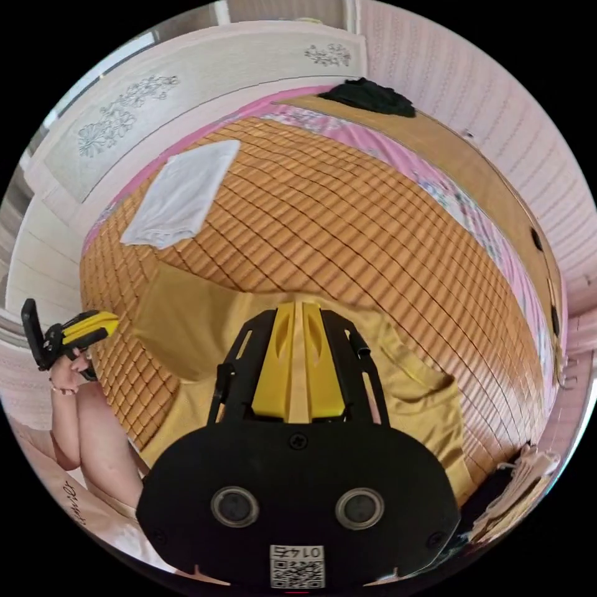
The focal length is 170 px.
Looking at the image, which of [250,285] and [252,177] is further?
[252,177]

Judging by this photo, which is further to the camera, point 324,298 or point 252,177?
point 252,177

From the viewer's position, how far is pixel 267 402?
60 millimetres

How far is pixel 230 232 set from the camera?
0.261m

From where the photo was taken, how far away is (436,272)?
0.793ft

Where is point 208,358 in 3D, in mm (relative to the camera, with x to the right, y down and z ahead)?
(-129, 73, 217)

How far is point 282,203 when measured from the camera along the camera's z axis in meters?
0.271

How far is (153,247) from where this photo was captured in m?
0.264

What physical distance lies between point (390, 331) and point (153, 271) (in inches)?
16.13

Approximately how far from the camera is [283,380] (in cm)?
6.9

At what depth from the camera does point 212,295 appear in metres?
0.237

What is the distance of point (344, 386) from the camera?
6.6 cm

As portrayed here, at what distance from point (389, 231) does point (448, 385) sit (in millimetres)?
275

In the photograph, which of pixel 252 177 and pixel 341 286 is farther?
pixel 252 177

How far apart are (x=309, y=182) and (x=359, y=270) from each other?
199mm

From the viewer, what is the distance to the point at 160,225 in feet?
0.869

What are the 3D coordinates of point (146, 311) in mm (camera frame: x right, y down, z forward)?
(-268, 10, 234)

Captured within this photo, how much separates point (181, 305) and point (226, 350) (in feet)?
0.345

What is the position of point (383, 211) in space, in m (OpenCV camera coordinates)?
(0.149, -0.169, 0.266)

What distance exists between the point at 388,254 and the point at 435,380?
0.209 meters

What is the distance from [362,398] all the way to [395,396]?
20.1cm
